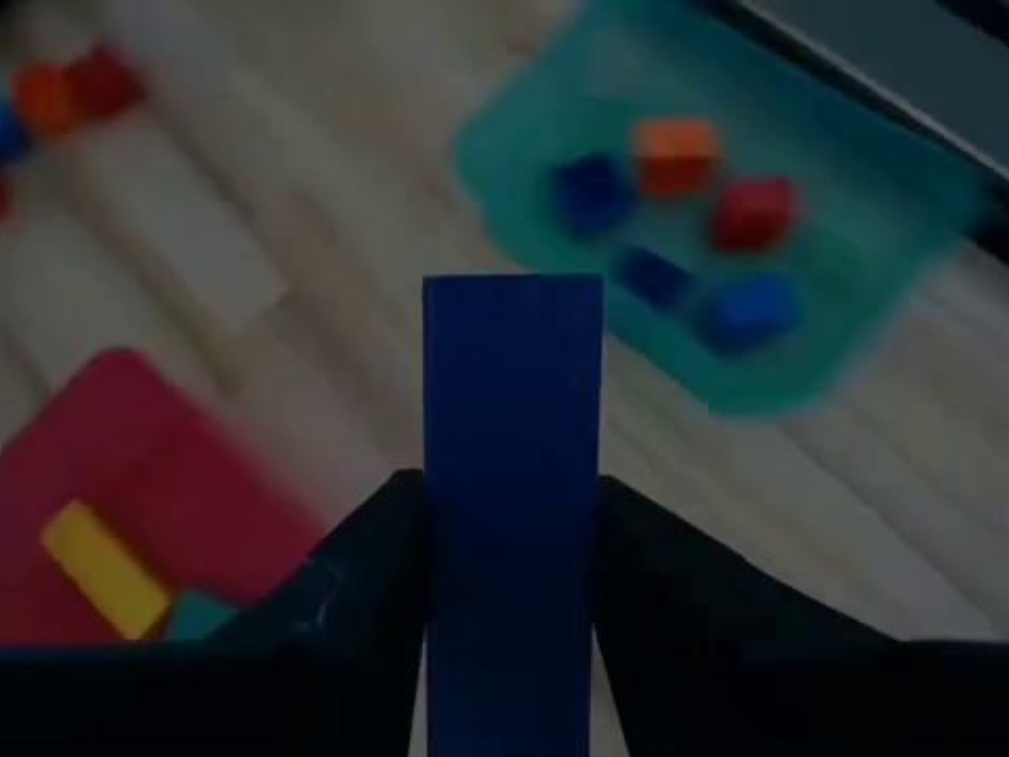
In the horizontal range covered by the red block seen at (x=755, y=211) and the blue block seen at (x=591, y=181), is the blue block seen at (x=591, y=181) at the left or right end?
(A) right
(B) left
(B) left

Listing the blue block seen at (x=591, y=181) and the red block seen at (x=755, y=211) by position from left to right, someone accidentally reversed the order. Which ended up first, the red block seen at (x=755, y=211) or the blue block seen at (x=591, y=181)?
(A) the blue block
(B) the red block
(B) the red block

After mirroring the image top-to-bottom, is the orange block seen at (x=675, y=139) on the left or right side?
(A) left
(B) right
(B) right

